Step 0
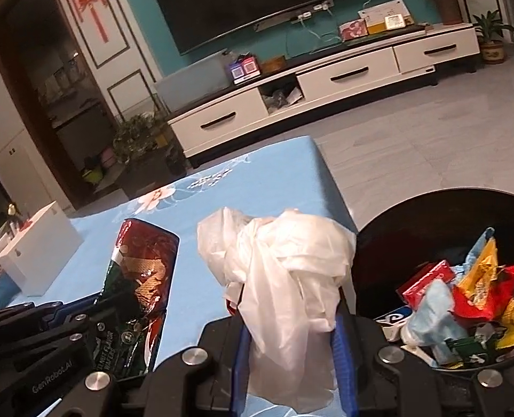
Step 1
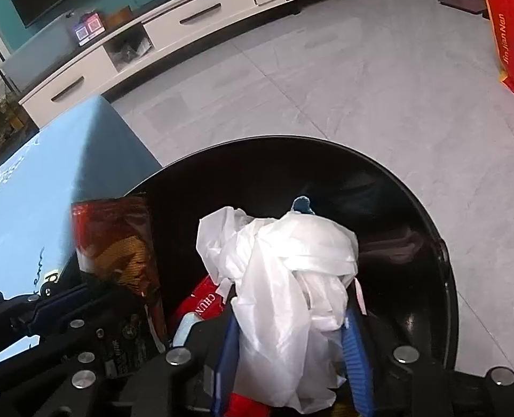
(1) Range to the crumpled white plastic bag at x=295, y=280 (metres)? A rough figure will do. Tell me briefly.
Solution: 0.10 m, roughly.
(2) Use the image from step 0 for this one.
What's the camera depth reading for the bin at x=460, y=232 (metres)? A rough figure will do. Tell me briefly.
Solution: Around 0.33 m.
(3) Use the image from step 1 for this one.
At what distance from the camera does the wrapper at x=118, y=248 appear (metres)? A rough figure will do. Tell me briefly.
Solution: Looks like 0.17 m.
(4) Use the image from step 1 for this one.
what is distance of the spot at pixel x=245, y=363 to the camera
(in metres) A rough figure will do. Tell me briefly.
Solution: Roughly 0.10 m from the viewpoint.
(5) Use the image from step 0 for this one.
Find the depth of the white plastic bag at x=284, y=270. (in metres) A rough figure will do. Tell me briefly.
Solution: Somewhere near 0.11 m.
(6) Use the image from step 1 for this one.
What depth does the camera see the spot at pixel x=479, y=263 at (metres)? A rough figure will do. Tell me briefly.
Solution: 0.49 m from the camera.
